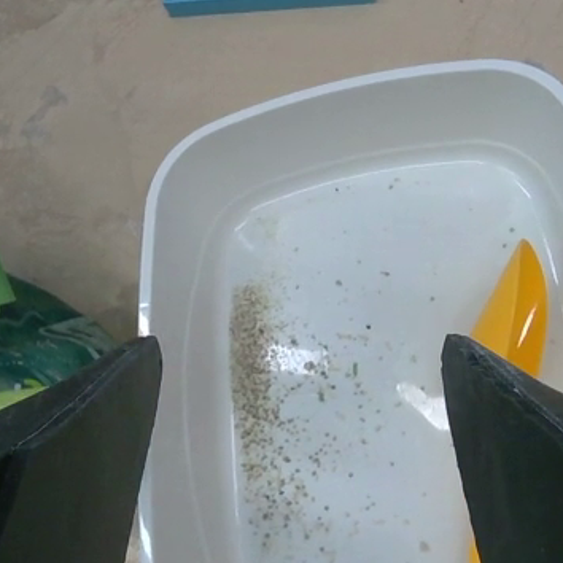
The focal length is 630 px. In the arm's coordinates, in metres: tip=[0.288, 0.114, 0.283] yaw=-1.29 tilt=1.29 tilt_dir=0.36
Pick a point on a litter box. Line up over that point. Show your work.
Litter box: pixel (334, 228)
Going straight down, the gripper lands at: (420, 466)
Offset right in the image ≈ -0.048 m
Offset up in the image ≈ 0.166 m
Image right, in the arm's axes = (cos(yaw), sin(yaw)) = (cos(-1.29), sin(-1.29)) = (0.277, -0.961)
Image up, in the arm's axes = (-sin(yaw), cos(yaw)) = (0.961, 0.277)
Move = offset right · image right + offset up · image up = -0.048 · (0.277, -0.961) + 0.166 · (0.961, 0.277) = (0.146, 0.092) m
Target = tip + move = (0.288, 0.114) + (0.146, 0.092) = (0.434, 0.206) m
Length of the move = √(0.146² + 0.092²) = 0.173 m
Already lined up (within 0.02 m)? 0.173 ≥ 0.02, so no
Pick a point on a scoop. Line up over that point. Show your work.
Scoop: pixel (511, 326)
Going straight down, the gripper lands at: (420, 466)
Offset right in the image ≈ 0.060 m
Offset up in the image ≈ 0.065 m
Image right, in the arm's axes = (cos(yaw), sin(yaw)) = (cos(-1.29), sin(-1.29)) = (0.277, -0.961)
Image up, in the arm's axes = (-sin(yaw), cos(yaw)) = (0.961, 0.277)
Move = offset right · image right + offset up · image up = 0.060 · (0.277, -0.961) + 0.065 · (0.961, 0.277) = (0.079, -0.040) m
Target = tip + move = (0.288, 0.114) + (0.079, -0.040) = (0.367, 0.074) m
Length of the move = √(0.079² + (-0.040)²) = 0.089 m
Already lined up (within 0.02 m)? 0.089 ≥ 0.02, so no
